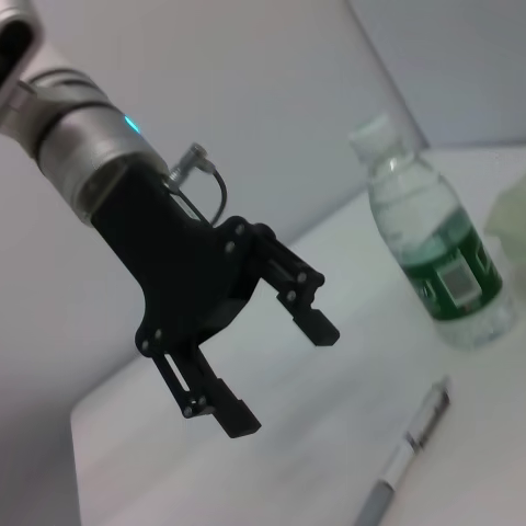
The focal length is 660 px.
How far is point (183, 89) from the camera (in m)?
0.838
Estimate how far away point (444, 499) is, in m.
0.371
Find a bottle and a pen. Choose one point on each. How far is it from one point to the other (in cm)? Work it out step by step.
Bottle: at (438, 247), depth ≈ 44.2 cm
Pen: at (407, 461), depth ≈ 40.4 cm
Gap in the image plane ≈ 13.4 cm
Depth gap = 44.2 − 40.4 = 3.8 cm
Total distance = √(gap in the image plane² + depth gap²) = √(13.4² + 3.8²) = 13.9 cm
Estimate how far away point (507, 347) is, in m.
0.459
